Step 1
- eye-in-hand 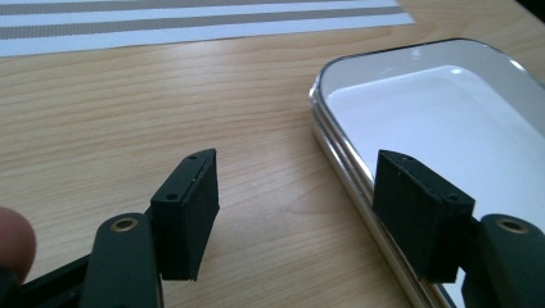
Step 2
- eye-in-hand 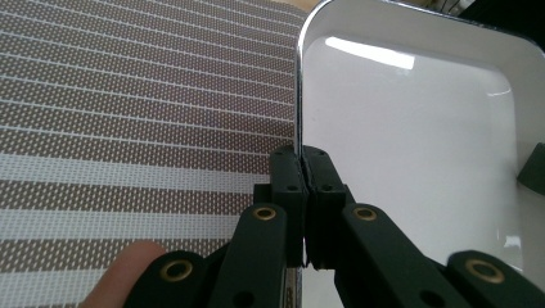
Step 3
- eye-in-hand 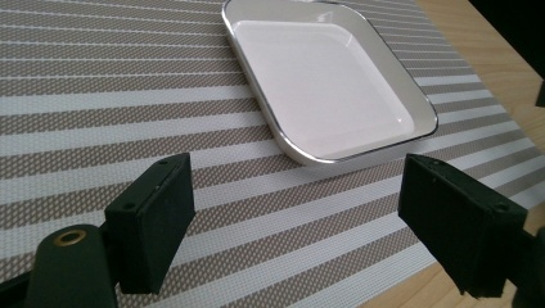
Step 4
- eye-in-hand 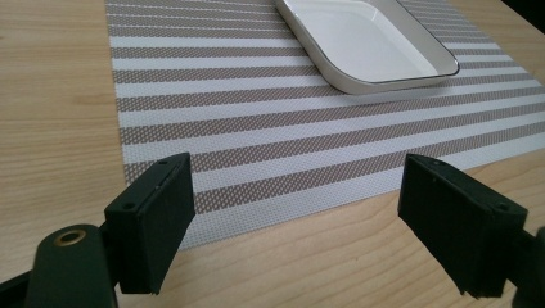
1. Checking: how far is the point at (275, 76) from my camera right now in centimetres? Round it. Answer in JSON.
{"value_cm": 21}
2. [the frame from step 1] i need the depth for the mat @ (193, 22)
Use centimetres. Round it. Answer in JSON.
{"value_cm": 20}
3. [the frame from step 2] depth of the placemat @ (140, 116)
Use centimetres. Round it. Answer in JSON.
{"value_cm": 14}
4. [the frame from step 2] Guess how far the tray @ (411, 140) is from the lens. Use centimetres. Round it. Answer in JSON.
{"value_cm": 16}
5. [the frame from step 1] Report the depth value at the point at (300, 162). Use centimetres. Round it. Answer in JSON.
{"value_cm": 15}
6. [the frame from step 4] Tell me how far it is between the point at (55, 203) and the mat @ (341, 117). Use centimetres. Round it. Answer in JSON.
{"value_cm": 17}
